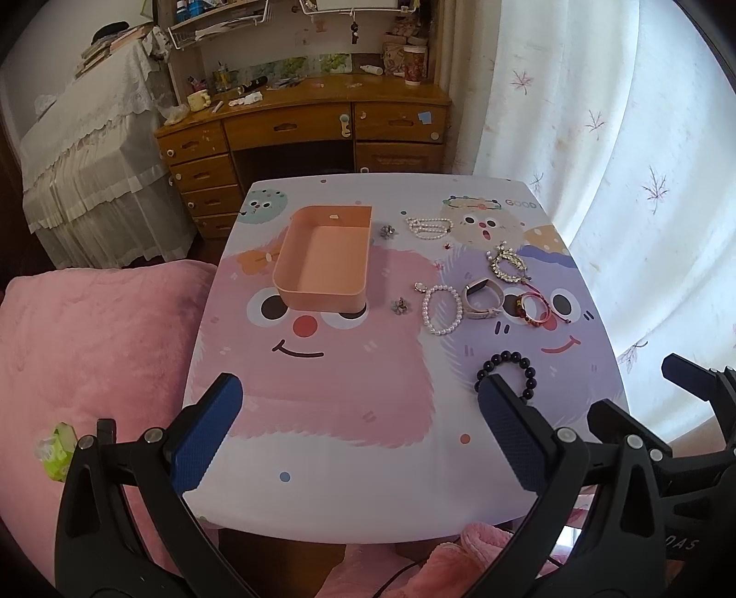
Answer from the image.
which nearer the empty orange box at (x=324, y=265) or the cartoon-print table at (x=322, y=460)	The cartoon-print table
range pixel (x=536, y=301) to pixel (x=328, y=530)	44.2cm
camera depth of the wooden desk at (x=304, y=124)	90.1cm
Euclidean the wooden desk at (x=304, y=124)–the cartoon-print table at (x=322, y=460)	102.4cm
